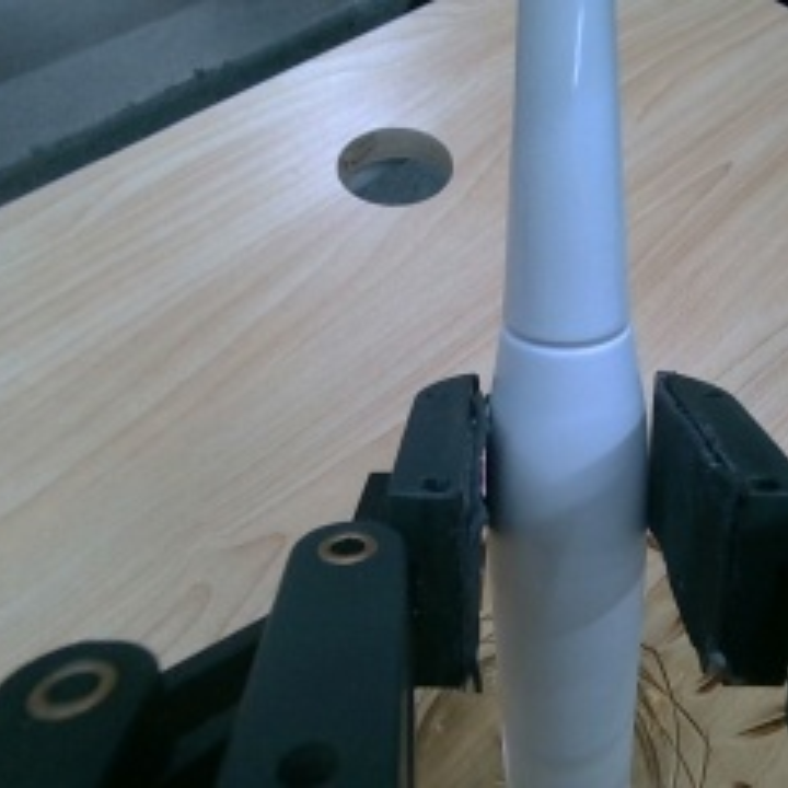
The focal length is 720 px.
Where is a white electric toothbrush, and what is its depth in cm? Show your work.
Pixel: (566, 471)
Endpoints: (494, 394), (641, 394)
Size in the image = 641 − 494 = 147 px
Real size ≈ 1.9 cm
Distance = focal length × real size ÷ size in the image = 720 × 1.9 ÷ 147 = 9.3 cm
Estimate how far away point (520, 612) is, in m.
0.098
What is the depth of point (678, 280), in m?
0.281
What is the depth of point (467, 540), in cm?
7.8
